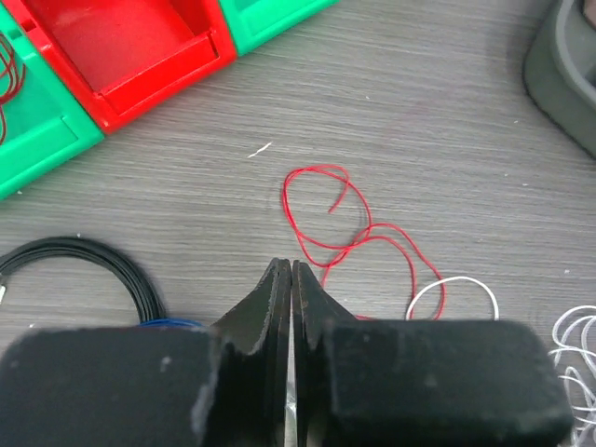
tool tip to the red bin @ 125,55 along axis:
0.22 meters.
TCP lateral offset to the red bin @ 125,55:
0.14 meters to the left.
